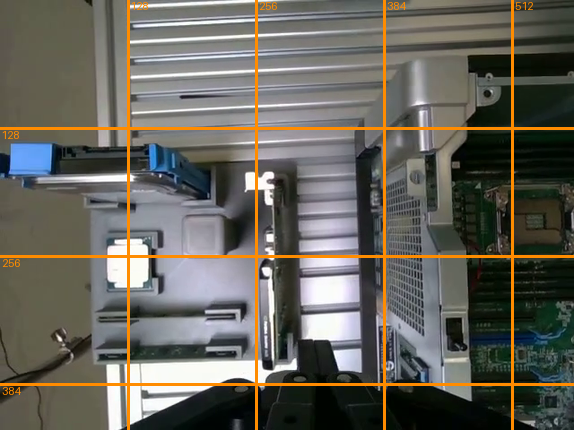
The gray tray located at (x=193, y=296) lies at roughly 37 centimetres from the camera.
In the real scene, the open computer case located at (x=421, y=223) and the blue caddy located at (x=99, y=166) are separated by 21 centimetres, point to point.
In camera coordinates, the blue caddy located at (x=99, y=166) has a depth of 23 centimetres.
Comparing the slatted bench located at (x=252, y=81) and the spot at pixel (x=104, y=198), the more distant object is the slatted bench located at (x=252, y=81).
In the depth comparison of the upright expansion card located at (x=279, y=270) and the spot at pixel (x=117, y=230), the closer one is the upright expansion card located at (x=279, y=270).
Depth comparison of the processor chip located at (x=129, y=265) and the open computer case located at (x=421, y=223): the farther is the processor chip.
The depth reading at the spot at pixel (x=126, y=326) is 35 centimetres.
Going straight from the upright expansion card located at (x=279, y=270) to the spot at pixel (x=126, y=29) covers 32 centimetres.
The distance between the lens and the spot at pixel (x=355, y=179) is 38 centimetres.
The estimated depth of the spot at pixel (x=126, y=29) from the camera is 39 centimetres.
